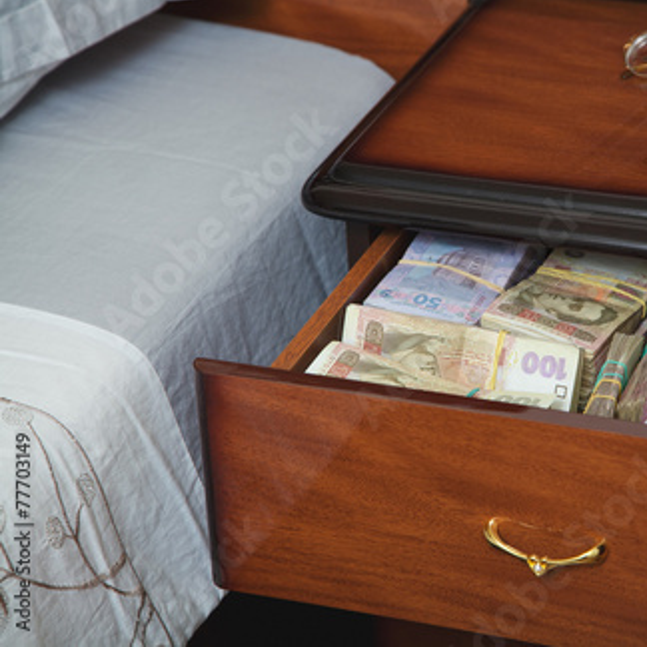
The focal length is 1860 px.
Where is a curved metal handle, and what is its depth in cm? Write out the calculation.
Position in the image: (540, 560)
Edges: (486, 540), (600, 562)
Apparent span = √((600 - 486)² + (562 - 540)²) = 116 px
Real span ≈ 6.1 cm
Depth = focal length · real span / apparent span = 1860 · 6.1 / 116 = 97.8 cm
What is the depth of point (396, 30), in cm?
142.7
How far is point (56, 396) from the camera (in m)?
1.04
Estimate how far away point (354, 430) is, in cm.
98.3
